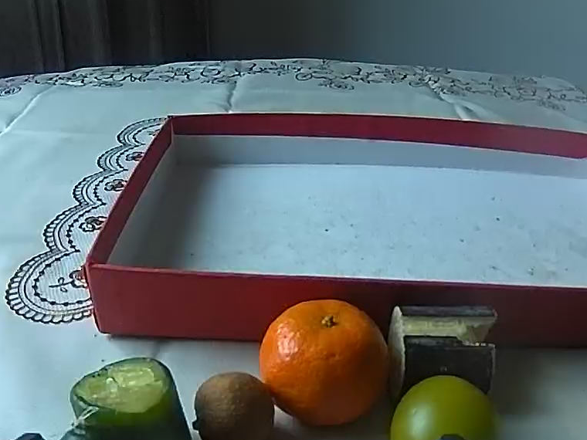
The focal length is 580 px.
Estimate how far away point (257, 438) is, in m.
0.174
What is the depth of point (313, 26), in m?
1.182
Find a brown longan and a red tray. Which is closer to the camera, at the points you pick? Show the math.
Brown longan: at (234, 414), depth ≈ 17.2 cm
Red tray: at (343, 287), depth ≈ 20.0 cm
Depths: 17.2 < 20.0
Answer: brown longan
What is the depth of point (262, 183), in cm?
34.1
